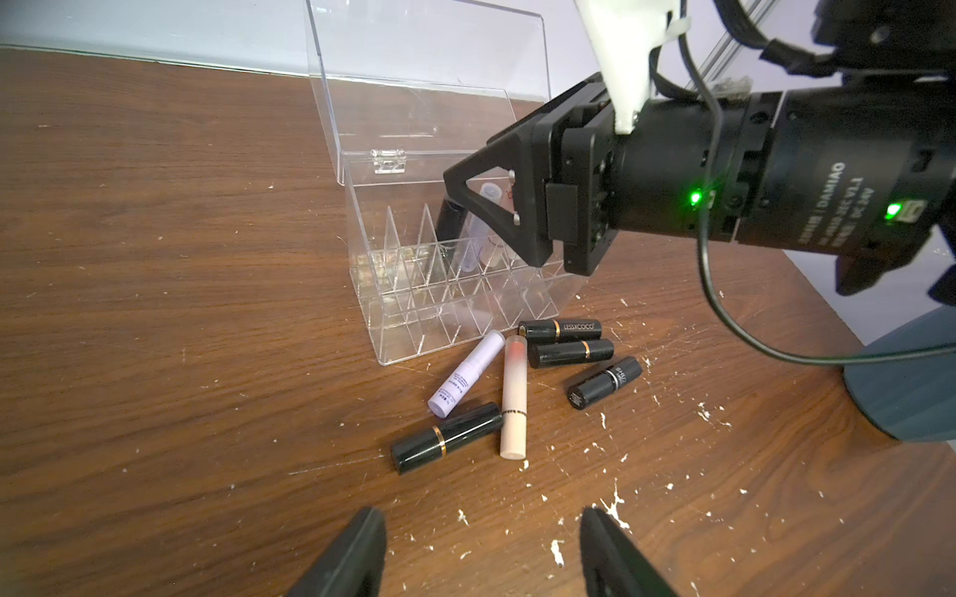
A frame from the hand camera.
What depth would a depth sensor at the camera report for the white tube located at (446,399) in cm?
24.1

Lateral offset, tool tip to the white tube located at (446,399) in cm? Positive means left.
2.3

